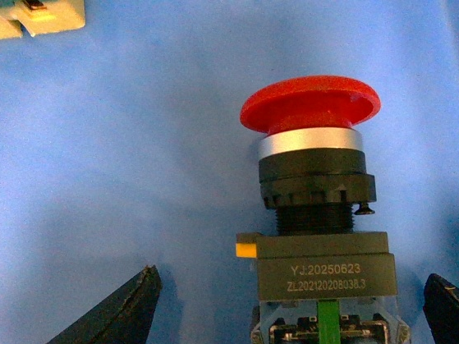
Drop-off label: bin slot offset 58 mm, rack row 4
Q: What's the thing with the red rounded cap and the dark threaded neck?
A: A mushroom-head push-button switch
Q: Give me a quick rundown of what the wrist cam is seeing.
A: A push-button switch with a red mushroom-shaped head and a black and grey body lies on a blue surface, with printed codes on its base. Dark gripper fingertips show at the bottom left and right edges. Part of a yellowish object is visible in the top left corner.
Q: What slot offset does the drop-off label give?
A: The label gives a slot offset of 58 mm.
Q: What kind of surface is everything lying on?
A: It's all on a smooth, plain blue surface.
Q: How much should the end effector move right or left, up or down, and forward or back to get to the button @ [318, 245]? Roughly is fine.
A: 1 centimetre to the right; 2 centimetres up; 2 centimetres back
